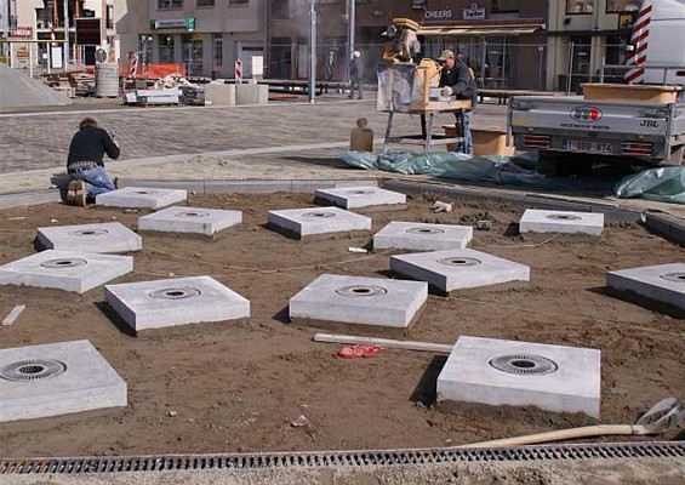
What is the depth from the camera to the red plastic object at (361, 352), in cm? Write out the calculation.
Opposite edges: (336, 353), (380, 350)
Real span across the line of sight ≈ 26.7 cm
Apparent span = √((380 − 336)² + (353 − 350)²) = 44 px
Focal length ≈ 930 px
Distance from the camera = focal length × real span ÷ apparent span = 930 × 26.7 ÷ 44 = 564.3 cm
